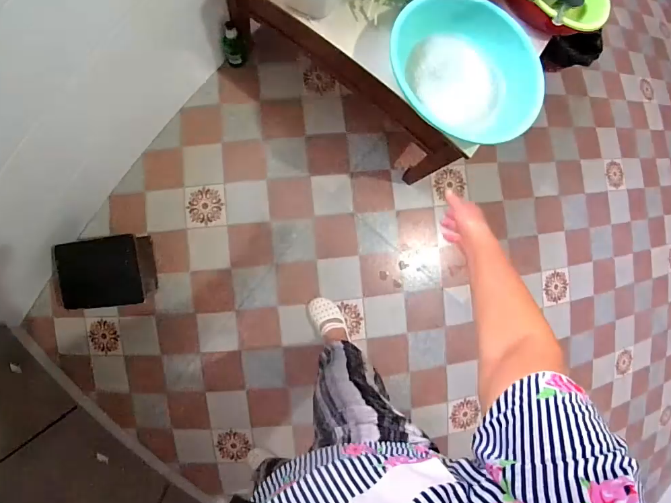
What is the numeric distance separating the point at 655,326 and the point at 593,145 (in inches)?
38.79

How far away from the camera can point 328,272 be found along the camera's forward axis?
136.9 centimetres

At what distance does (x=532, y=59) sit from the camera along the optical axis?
832mm

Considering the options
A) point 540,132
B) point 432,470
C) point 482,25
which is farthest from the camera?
point 540,132

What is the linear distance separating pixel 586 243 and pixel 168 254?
5.446 feet

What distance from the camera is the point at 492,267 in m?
0.513

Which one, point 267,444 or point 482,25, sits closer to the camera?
point 482,25

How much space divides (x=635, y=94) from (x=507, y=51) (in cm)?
146.7

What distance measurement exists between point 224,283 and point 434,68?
3.059ft

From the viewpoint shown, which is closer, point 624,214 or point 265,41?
point 265,41

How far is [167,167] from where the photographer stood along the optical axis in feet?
4.403

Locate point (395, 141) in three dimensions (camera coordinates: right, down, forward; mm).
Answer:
(220, -393, 1453)

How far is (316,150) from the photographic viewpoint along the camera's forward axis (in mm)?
1406

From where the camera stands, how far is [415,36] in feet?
2.726

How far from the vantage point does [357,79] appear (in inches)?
54.81

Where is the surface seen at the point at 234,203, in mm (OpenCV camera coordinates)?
(-339, -160, 1353)

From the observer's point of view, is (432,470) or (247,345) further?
(247,345)

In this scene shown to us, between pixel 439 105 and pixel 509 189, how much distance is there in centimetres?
76.3

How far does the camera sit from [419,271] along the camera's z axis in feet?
4.714

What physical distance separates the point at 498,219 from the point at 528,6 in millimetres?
784

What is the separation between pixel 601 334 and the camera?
5.066 ft

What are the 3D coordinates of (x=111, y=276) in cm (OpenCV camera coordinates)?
(-64.5, 8.3, 107.3)

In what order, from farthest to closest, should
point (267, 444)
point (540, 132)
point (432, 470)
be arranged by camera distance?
point (540, 132), point (267, 444), point (432, 470)
